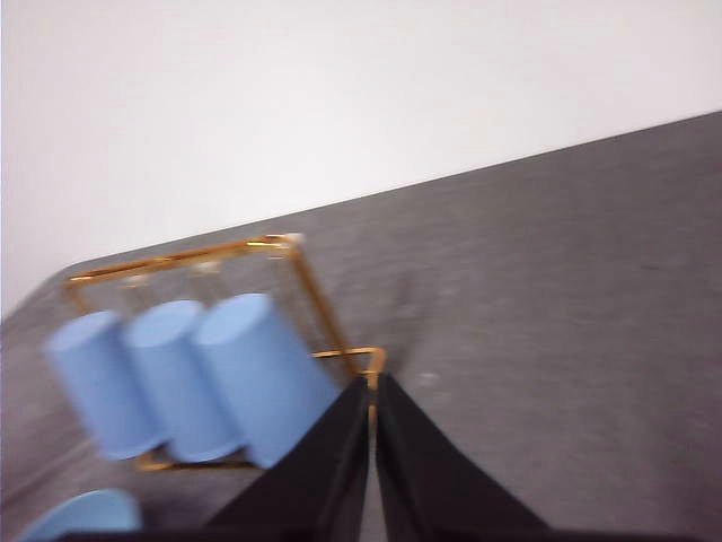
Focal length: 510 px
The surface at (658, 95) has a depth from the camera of 60.6 centimeters.
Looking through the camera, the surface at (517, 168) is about 57.5 centimeters away.
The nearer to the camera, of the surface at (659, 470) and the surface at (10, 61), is the surface at (659, 470).
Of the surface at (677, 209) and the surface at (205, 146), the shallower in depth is the surface at (677, 209).
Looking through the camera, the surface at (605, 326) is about 34.1 centimeters away.
